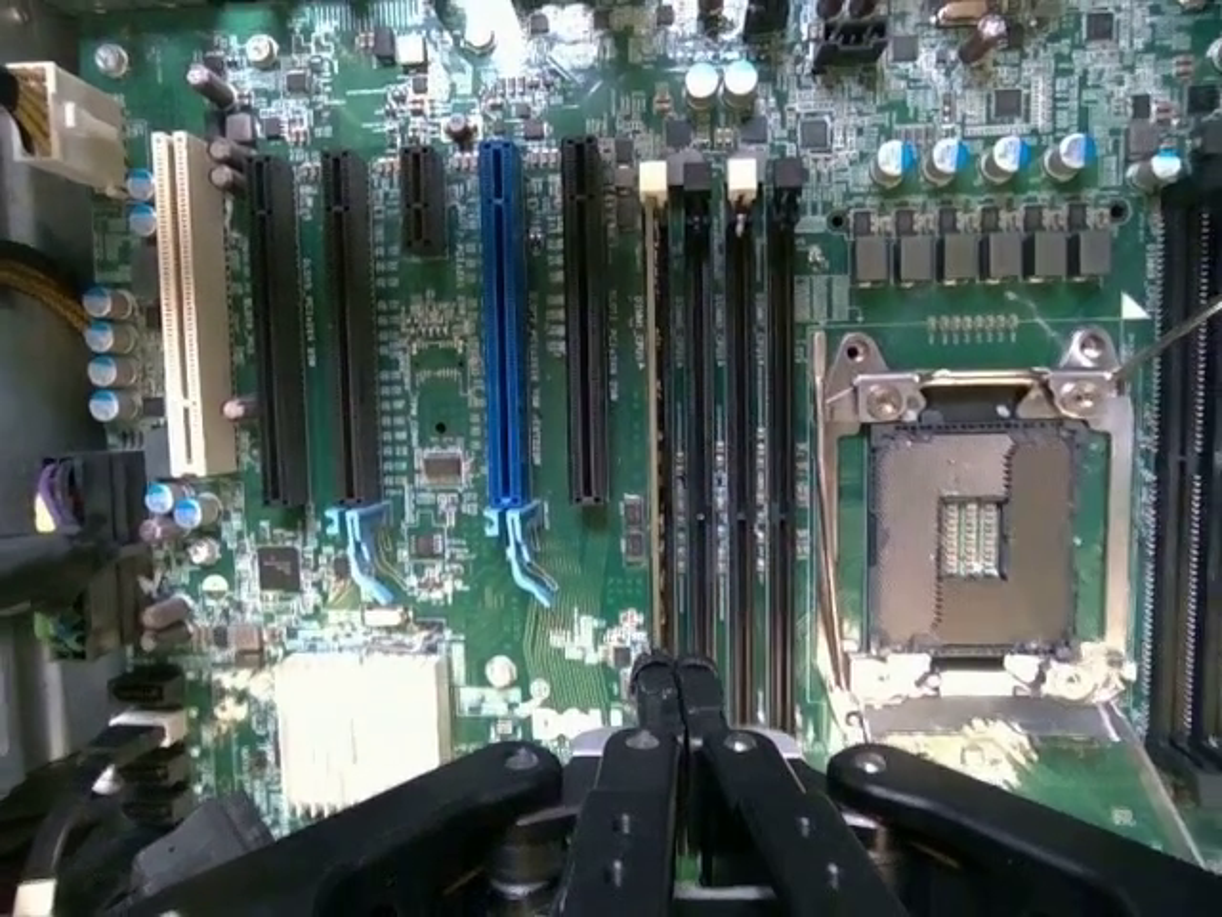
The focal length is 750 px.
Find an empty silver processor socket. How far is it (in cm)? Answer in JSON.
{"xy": [969, 526], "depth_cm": 18.7}
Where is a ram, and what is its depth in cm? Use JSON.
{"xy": [667, 409], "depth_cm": 19.1}
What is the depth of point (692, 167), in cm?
17.0
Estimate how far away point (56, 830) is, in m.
0.174
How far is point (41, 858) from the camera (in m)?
0.170
